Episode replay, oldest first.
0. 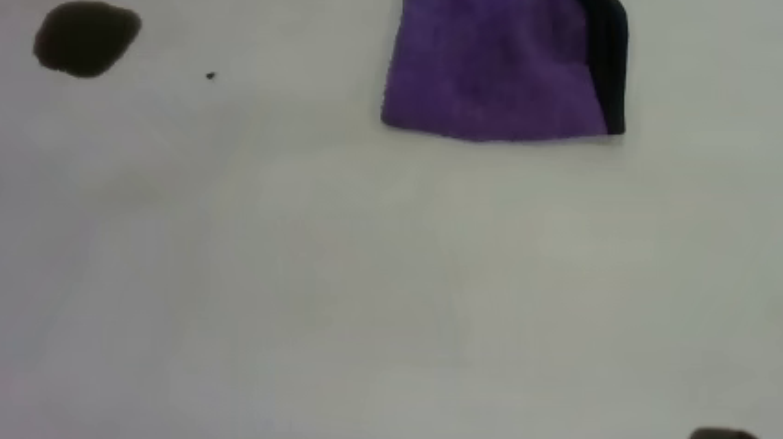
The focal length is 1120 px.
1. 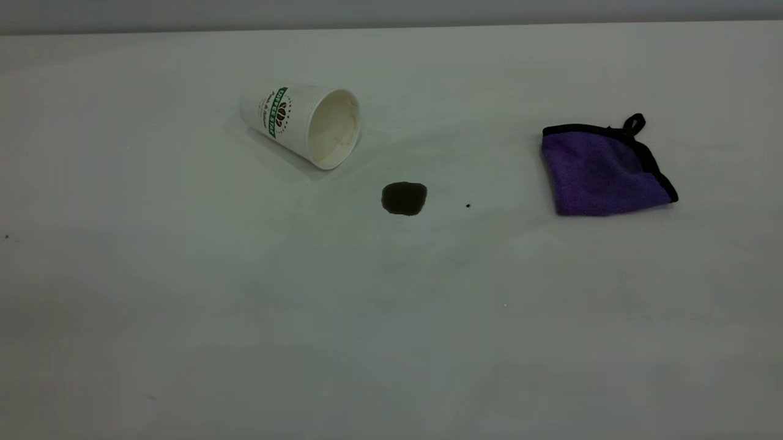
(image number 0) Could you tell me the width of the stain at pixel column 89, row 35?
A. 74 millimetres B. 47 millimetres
B. 47 millimetres
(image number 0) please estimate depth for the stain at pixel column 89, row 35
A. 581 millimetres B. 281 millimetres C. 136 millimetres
A. 581 millimetres
